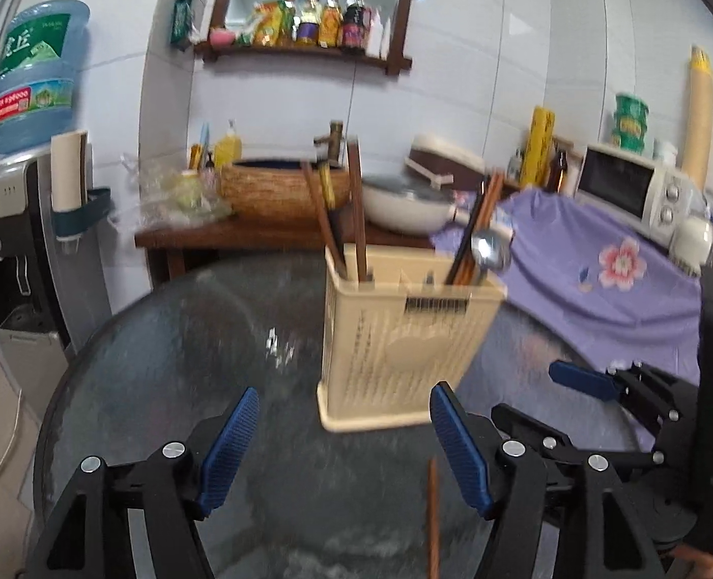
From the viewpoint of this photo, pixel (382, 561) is 166 millimetres away.
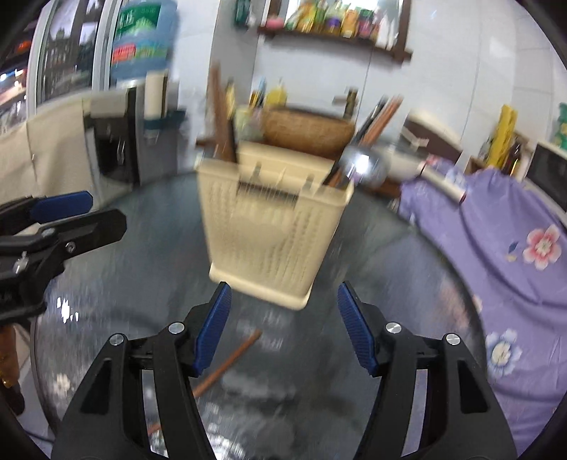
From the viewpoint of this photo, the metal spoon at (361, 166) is 191 millimetres away.
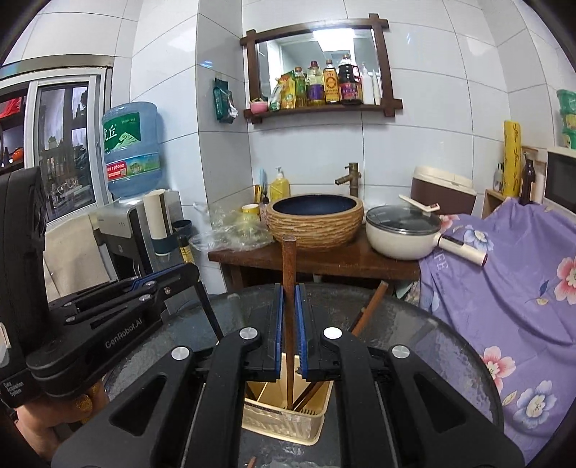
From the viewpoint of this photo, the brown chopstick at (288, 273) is 115 millimetres away.
